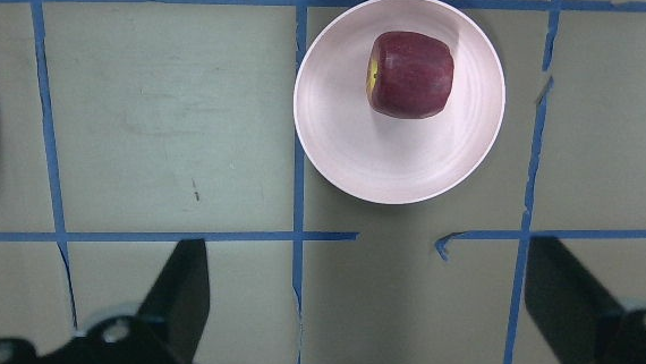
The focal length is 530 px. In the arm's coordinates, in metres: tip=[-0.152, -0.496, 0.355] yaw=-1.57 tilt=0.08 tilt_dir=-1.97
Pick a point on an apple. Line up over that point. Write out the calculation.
Apple: pixel (410, 73)
Where the gripper would land: (322, 76)
Offset right in the image ~ 0.069 m
Offset up in the image ~ 0.012 m
Image right, in the arm's axes = (cos(yaw), sin(yaw)) = (cos(-1.57), sin(-1.57)) = (0.001, -1.000)
Image up, in the arm's axes = (-sin(yaw), cos(yaw)) = (1.000, 0.001)
Move = offset right * image right + offset up * image up = 0.069 * (0.001, -1.000) + 0.012 * (1.000, 0.001) = (0.012, -0.069) m
Goal = tip + move = (-0.152, -0.496) + (0.012, -0.069) = (-0.140, -0.565) m
Length of the move = sqrt(0.012**2 + (-0.069)**2) = 0.070 m
Already lined up (within 0.02 m)? 0.070 >= 0.02, so no
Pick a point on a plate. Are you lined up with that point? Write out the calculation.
Plate: pixel (382, 158)
Where the gripper would land: (322, 76)
Offset right in the image ~ 0.058 m
Offset up in the image ~ -0.084 m
Image right, in the arm's axes = (cos(yaw), sin(yaw)) = (cos(-1.57), sin(-1.57)) = (0.001, -1.000)
Image up, in the arm's axes = (-sin(yaw), cos(yaw)) = (1.000, 0.001)
Move = offset right * image right + offset up * image up = 0.058 * (0.001, -1.000) + (-0.084) * (1.000, 0.001) = (-0.084, -0.058) m
Goal = tip + move = (-0.152, -0.496) + (-0.084, -0.058) = (-0.236, -0.554) m
Length of the move = sqrt((-0.084)**2 + (-0.058)**2) = 0.102 m
Lined up (within 0.02 m)? 0.102 >= 0.02, so no
